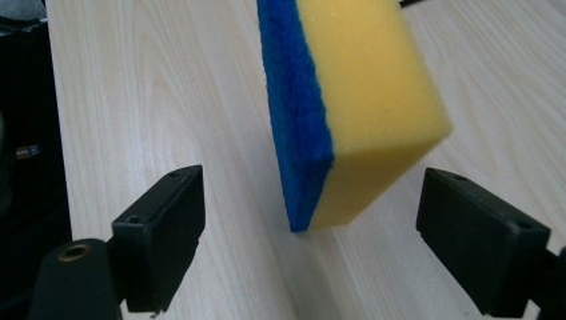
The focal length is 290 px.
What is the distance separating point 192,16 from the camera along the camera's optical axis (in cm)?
22.1

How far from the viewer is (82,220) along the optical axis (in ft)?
0.553

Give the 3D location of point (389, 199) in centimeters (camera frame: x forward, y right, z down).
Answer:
(16.6, 6.1, 2.3)

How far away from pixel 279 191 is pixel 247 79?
0.082 metres

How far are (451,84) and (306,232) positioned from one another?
0.137 m

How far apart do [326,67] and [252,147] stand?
0.120 metres

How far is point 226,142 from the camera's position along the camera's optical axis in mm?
183

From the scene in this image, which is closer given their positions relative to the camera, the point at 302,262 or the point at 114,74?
the point at 302,262

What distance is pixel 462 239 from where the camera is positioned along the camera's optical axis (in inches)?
3.08

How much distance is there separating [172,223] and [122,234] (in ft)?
0.042

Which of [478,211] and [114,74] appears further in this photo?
[114,74]

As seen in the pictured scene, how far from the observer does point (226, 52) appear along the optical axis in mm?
208

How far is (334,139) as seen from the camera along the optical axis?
6.0cm

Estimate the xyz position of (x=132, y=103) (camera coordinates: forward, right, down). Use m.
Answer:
(0.196, -0.101, -0.038)

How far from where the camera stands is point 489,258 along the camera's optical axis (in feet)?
0.228

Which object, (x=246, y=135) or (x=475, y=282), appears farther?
(x=246, y=135)

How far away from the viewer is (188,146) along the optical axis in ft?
0.601

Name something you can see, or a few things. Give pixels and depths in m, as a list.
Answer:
- sponge (354, 108): 0.062 m
